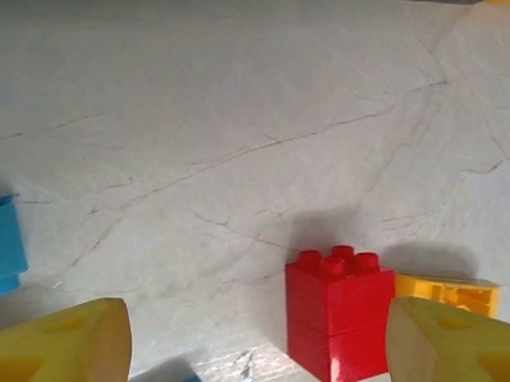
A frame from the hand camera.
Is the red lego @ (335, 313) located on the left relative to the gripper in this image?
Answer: No.
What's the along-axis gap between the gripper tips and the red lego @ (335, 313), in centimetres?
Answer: 6.5 centimetres.
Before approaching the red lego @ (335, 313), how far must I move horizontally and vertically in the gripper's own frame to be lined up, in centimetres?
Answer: Right by 2.9 centimetres / down by 6.3 centimetres.
